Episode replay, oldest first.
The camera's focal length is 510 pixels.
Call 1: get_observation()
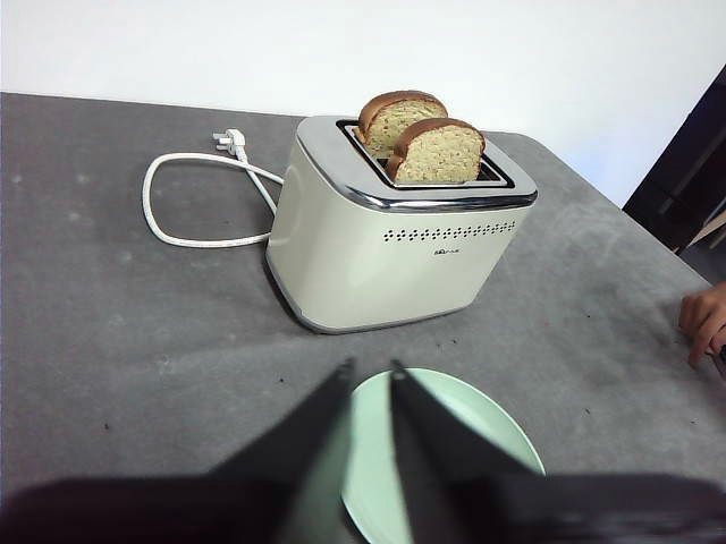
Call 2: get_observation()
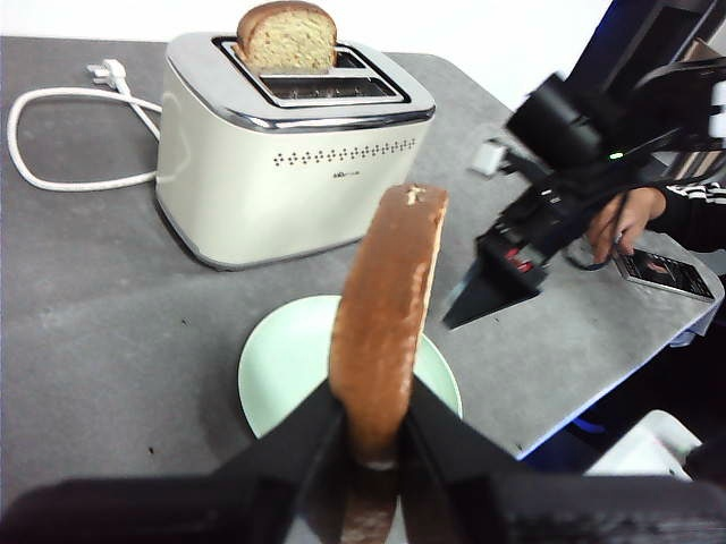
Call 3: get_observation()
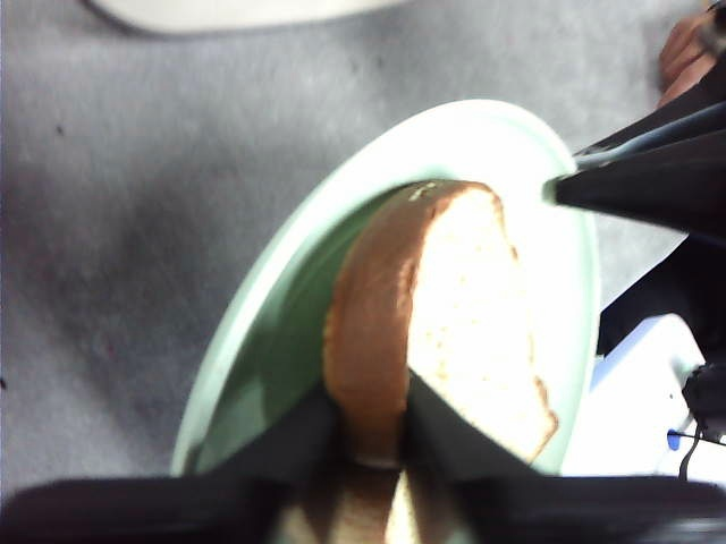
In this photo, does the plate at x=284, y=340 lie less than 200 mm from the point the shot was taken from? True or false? True
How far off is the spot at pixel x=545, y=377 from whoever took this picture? 229 mm
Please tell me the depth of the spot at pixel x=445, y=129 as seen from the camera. 148 mm
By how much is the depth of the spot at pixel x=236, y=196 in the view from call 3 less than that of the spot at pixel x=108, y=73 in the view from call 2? 369 mm
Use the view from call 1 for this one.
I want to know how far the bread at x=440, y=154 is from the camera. 479 mm
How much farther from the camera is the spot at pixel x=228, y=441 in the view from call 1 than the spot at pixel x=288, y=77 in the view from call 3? 85 mm
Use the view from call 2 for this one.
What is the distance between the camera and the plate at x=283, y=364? 462 mm
